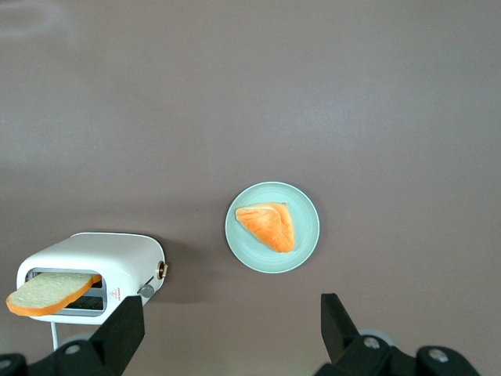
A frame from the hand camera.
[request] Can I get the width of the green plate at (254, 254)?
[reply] 19.9 centimetres
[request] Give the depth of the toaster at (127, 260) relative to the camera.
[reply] 54.8 centimetres
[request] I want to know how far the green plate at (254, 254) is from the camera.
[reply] 66.1 centimetres
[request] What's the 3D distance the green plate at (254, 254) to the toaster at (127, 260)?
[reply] 25.8 centimetres
